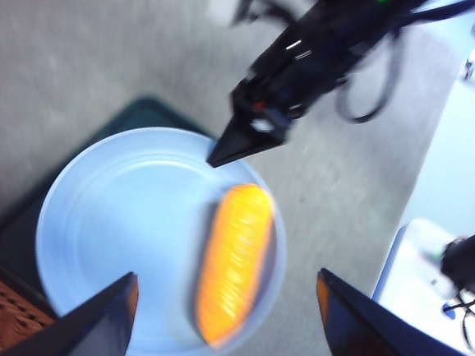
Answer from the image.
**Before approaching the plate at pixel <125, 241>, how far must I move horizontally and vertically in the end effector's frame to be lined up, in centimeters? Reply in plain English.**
The in-plane displacement from the gripper axis to the plate at pixel <125, 241> amounts to 9.8 centimeters left and 9.6 centimeters down.

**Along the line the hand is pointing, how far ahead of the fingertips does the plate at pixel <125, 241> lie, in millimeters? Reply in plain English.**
The gripper's remaining advance to be level with the plate at pixel <125, 241> is 207 millimeters.

